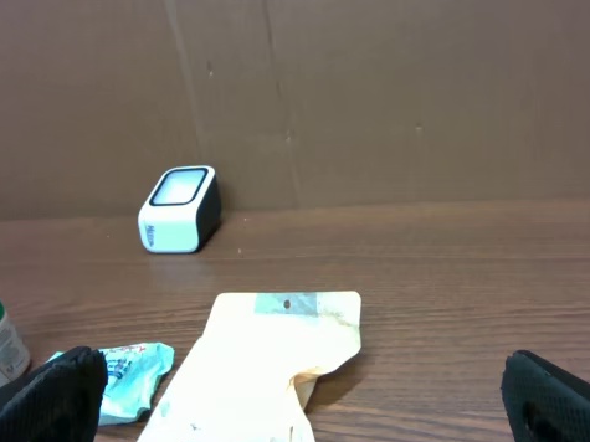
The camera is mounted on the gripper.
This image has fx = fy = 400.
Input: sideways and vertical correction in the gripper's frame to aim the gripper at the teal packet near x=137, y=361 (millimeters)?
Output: Left: 149 mm, down: 177 mm
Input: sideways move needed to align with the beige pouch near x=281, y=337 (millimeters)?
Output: Left: 28 mm
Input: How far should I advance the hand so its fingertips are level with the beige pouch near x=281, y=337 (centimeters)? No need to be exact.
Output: ~20 cm
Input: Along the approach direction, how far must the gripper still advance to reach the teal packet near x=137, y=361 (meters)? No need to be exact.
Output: ~0.19 m
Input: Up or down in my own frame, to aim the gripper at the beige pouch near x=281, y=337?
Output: Down
